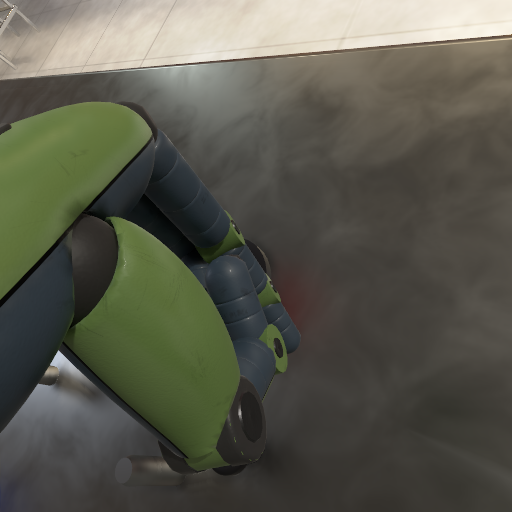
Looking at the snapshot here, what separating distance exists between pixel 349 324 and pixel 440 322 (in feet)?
0.202

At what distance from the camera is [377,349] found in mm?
301

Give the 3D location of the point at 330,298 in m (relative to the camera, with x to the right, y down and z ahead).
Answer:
(0.057, 0.032, 0.334)

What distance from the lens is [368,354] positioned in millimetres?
303

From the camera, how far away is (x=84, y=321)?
0.078 m

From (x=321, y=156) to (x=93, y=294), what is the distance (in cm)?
34.2

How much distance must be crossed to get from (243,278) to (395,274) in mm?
200

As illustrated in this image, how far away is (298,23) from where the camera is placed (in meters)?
1.791

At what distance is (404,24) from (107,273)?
5.587 feet

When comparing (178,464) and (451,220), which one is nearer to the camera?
(178,464)

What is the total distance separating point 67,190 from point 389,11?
69.92 inches

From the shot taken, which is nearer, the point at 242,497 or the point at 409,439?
the point at 409,439

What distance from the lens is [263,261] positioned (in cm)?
37.1

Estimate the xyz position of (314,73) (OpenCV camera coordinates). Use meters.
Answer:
(0.059, -0.183, 0.442)

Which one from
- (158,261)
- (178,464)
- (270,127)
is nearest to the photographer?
(158,261)

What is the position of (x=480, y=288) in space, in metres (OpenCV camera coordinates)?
(0.144, 0.021, 0.283)

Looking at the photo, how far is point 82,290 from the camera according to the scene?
76 mm

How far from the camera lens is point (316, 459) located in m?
0.293

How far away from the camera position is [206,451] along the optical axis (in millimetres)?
101

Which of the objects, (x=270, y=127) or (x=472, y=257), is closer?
(x=472, y=257)

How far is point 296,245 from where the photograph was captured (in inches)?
14.57

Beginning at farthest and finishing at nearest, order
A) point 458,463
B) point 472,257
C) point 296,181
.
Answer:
point 296,181, point 472,257, point 458,463
